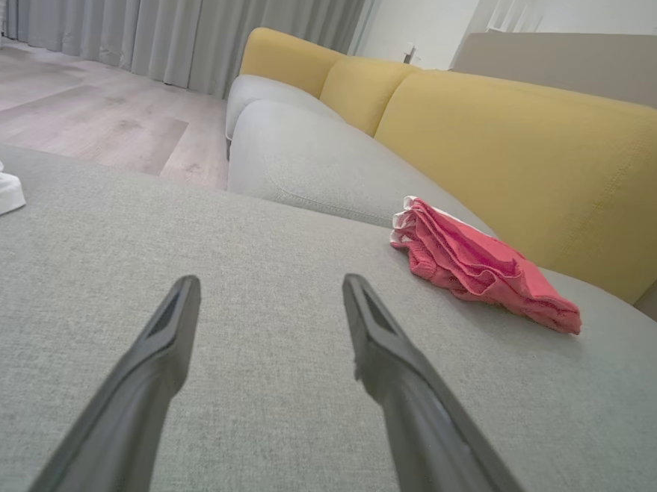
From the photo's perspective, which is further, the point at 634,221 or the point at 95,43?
the point at 95,43

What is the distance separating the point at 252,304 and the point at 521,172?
0.87m

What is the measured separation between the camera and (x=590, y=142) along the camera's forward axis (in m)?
0.80

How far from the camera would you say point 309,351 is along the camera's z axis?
0.23m

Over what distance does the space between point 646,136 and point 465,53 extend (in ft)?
4.26

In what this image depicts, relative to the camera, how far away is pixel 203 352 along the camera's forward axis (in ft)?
0.66

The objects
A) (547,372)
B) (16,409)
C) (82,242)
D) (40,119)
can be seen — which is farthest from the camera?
(40,119)

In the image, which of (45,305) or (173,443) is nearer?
(173,443)

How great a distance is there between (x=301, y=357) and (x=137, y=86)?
10.305 feet

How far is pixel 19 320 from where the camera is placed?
16.9 cm

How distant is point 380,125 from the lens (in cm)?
174.5

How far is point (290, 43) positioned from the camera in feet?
8.64

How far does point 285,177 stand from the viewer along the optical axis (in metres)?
0.70

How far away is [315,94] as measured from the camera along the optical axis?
9.086ft

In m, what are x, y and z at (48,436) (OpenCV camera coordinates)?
(-0.118, 0.082, 0.134)

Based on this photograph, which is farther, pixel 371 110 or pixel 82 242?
pixel 371 110

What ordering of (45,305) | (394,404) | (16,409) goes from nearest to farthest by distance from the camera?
(394,404)
(16,409)
(45,305)

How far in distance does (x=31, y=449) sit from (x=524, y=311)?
1.295 ft

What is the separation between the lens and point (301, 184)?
2.253ft

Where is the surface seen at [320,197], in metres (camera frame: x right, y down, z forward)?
(-0.016, -0.088, 0.677)

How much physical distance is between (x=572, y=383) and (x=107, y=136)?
1.80 metres

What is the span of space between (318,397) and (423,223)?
0.792 feet

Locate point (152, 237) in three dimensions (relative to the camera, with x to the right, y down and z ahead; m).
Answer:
(-0.141, -0.007, 0.278)
